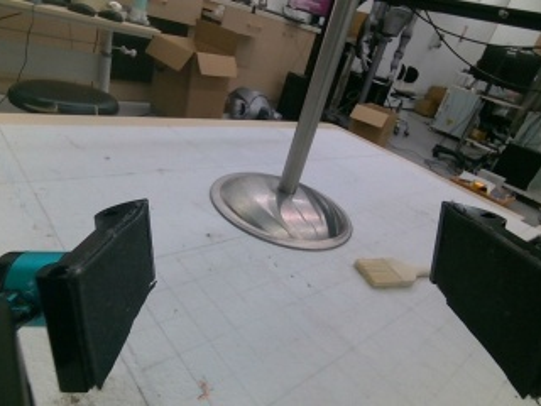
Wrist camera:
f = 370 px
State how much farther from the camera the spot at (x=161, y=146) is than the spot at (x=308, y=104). ~0.107m
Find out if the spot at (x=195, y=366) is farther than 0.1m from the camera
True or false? true
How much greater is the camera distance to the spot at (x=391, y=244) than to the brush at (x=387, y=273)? ~0.058m
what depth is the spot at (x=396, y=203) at ~0.484m
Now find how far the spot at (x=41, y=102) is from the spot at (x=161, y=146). ~0.840m
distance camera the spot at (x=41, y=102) ~1.042m
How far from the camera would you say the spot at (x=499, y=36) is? ~3.492m
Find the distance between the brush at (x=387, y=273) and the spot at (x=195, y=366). ~0.192m
